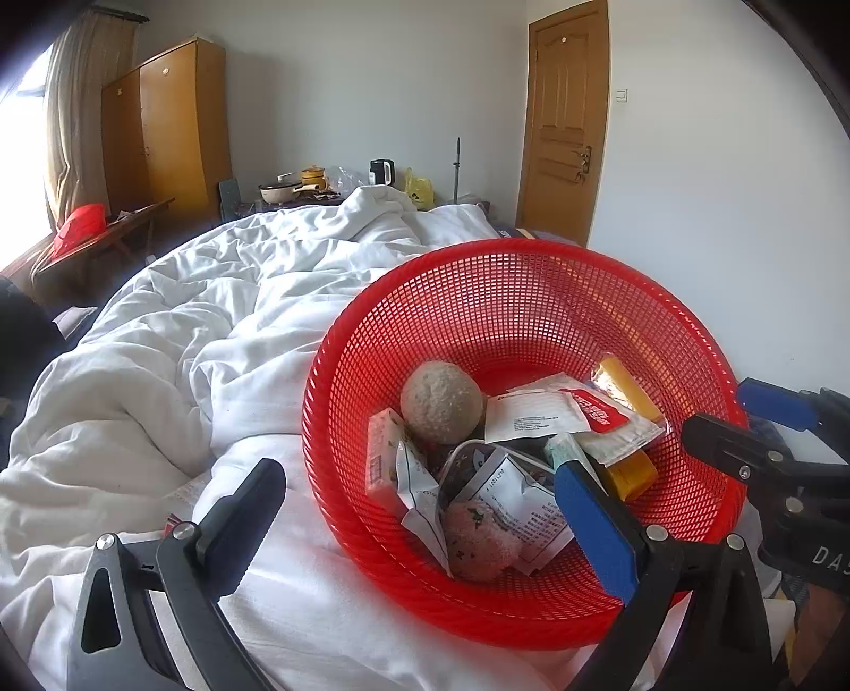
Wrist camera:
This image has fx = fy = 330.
<question>I'm wondering whether the beige fuzzy ball is less wide than 4.9 inches. Return a boolean.</question>
<answer>True</answer>
<question>How far is it from the beige fuzzy ball at (442,402) over to the white duvet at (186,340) in inches? Digits only.</question>
<answer>16.8</answer>
<question>distance camera the white duvet
Measure in inches. Digits only.</question>
<answer>16.3</answer>
